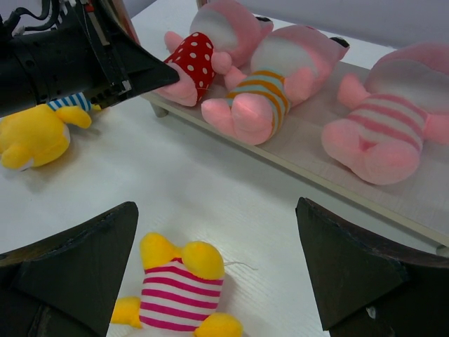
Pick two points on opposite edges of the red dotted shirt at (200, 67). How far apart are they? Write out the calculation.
True span ≈ 6.5 cm
Edges: (181, 42), (211, 82)
Span in pixels = √((211 − 181)² + (82 − 42)²) = 50 px
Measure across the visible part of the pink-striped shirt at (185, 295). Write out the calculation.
True span ≈ 7.6 cm
Edges: (142, 291), (218, 299)
Span in pixels = √((218 − 142)² + (299 − 291)²) = 76 px
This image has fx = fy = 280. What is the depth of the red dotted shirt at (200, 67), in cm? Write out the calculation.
Distance from the camera = focal length × true span ÷ span in pixels = 280 × 6.5 ÷ 50 = 36.4 cm
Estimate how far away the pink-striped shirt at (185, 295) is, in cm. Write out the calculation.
Distance from the camera = focal length × true span ÷ span in pixels = 280 × 7.6 ÷ 76 = 28.0 cm
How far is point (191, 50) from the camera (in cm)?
35.6
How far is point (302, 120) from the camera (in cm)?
35.9
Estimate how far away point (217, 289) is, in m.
0.278
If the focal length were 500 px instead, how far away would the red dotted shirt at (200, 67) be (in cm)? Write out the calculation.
Distance from the camera = focal length × true span ÷ span in pixels = 500 × 6.5 ÷ 50 = 65.0 cm
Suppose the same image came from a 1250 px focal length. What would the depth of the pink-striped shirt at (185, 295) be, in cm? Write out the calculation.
Distance from the camera = focal length × true span ÷ span in pixels = 1250 × 7.6 ÷ 76 = 125.0 cm
